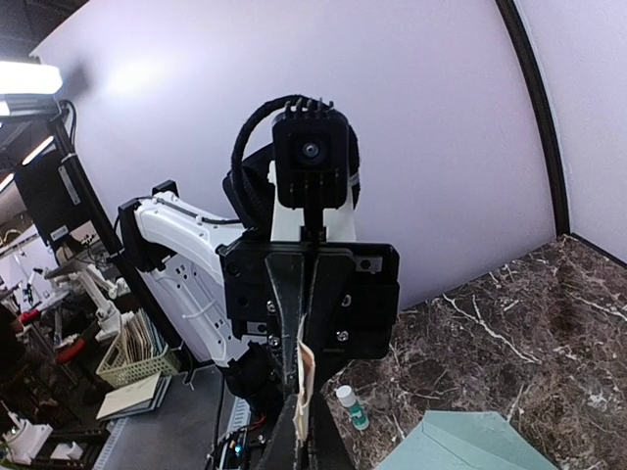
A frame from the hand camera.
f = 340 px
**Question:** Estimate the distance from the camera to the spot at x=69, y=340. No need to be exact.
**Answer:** 226 centimetres.

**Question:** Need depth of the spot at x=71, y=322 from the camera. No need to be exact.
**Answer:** 299 centimetres.

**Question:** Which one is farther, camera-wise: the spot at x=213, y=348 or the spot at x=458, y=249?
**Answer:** The spot at x=458, y=249.

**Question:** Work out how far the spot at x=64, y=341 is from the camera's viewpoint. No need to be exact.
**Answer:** 227 centimetres.

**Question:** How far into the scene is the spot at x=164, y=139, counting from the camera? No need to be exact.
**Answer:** 63 centimetres.

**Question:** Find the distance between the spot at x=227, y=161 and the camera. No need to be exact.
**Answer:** 64 centimetres.

